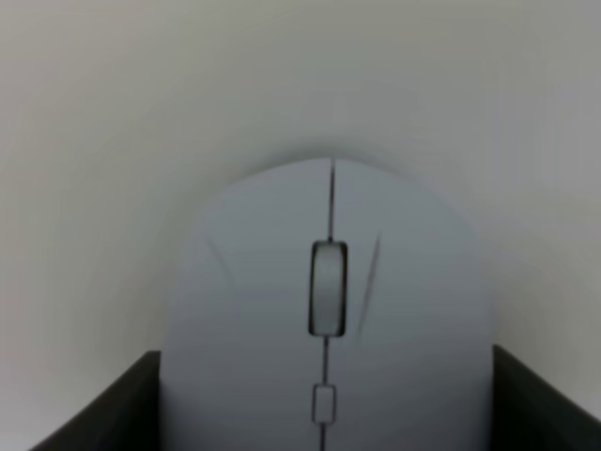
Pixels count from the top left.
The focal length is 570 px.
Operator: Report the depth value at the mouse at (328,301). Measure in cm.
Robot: Approx. 9.8 cm
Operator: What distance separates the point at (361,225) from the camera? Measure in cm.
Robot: Approx. 10.0 cm
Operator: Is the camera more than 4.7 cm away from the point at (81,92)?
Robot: Yes
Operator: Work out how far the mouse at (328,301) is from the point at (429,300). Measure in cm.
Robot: Approx. 1.7 cm
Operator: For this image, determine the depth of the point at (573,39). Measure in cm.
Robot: Approx. 10.2 cm
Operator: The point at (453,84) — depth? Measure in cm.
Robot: Approx. 10.5 cm
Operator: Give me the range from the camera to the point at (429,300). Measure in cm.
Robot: Approx. 9.8 cm
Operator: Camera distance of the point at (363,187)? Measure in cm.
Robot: Approx. 10.1 cm
